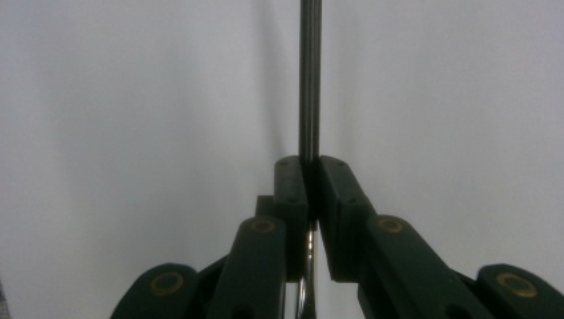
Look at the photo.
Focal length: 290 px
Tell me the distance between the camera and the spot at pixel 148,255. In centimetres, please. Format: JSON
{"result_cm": 14.6}
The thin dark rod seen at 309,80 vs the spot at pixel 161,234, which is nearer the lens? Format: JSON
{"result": "thin dark rod seen at 309,80"}
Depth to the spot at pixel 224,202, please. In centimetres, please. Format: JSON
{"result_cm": 14.7}
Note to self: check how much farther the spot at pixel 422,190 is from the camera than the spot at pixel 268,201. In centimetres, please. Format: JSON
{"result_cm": 6.6}
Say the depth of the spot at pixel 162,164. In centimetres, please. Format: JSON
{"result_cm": 14.5}
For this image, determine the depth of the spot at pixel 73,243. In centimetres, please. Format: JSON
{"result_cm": 14.4}
